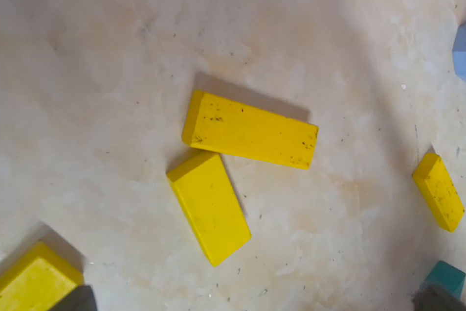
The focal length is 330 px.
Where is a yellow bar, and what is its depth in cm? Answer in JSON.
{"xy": [229, 127], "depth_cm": 19.2}
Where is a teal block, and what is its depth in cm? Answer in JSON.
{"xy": [444, 274], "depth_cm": 35.9}
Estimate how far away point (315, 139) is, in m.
0.229
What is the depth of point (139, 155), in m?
0.183
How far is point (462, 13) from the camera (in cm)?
33.1
